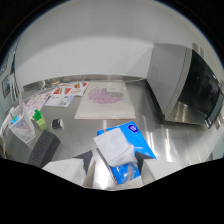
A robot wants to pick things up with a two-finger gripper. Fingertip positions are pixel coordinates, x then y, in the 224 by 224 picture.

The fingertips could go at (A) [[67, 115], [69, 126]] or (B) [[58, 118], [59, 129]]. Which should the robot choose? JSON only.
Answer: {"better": "B", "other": "misses"}

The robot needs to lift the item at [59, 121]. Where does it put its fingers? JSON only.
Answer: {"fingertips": [[54, 132], [60, 116]]}

